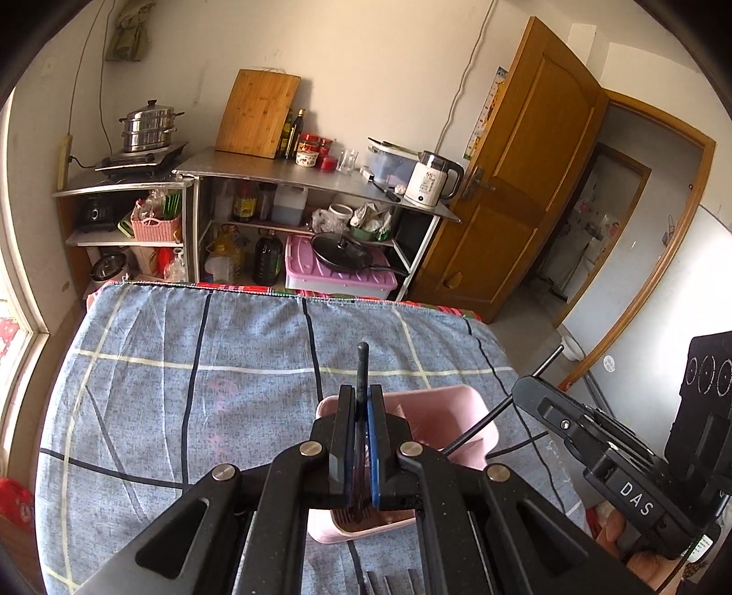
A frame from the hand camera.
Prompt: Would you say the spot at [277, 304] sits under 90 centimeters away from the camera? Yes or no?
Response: yes

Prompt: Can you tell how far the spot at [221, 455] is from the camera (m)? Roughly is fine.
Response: Around 0.25 meters.

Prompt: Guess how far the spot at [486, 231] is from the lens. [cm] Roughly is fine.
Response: That's 138 centimeters.

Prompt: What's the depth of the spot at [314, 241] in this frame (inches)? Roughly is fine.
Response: The camera is 49 inches from the spot at [314, 241].

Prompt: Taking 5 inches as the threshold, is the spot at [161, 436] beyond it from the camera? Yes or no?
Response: yes

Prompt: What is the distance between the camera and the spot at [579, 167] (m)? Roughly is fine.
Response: Close to 1.13 meters.

